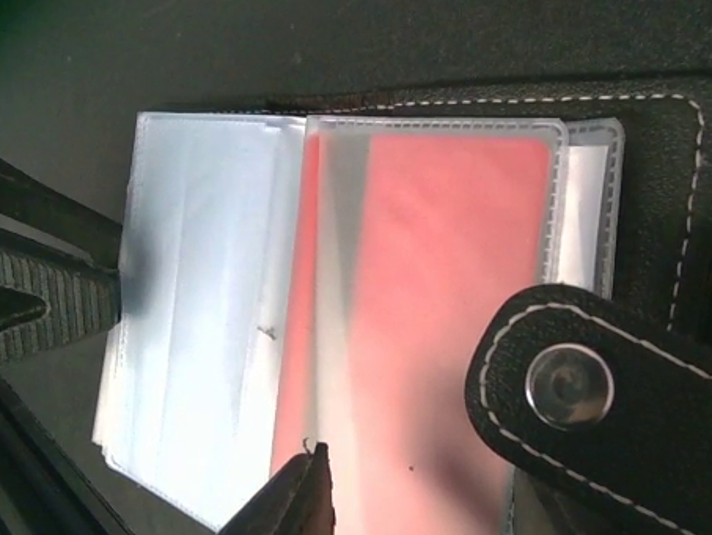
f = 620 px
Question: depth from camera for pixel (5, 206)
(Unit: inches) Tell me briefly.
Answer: Around 6.8 inches.

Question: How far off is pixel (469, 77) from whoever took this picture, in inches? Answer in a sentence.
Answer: I'd say 4.4 inches.

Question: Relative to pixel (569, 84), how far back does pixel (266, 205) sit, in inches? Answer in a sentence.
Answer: Pixel (266, 205) is farther by 1.4 inches.

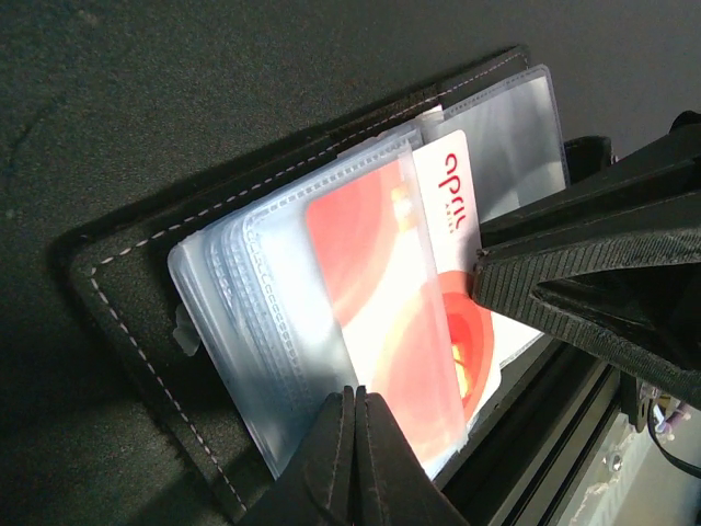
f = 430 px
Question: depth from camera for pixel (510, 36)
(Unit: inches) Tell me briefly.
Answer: Around 5.8 inches.

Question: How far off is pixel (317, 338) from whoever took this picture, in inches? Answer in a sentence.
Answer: I'd say 3.4 inches.

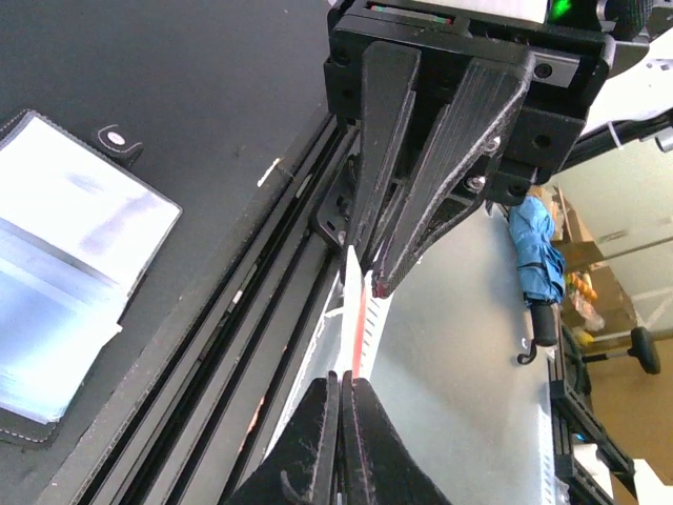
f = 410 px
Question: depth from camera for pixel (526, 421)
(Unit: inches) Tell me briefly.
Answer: Around 21.8 inches.

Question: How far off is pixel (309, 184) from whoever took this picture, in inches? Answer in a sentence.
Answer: I'd say 15.5 inches.

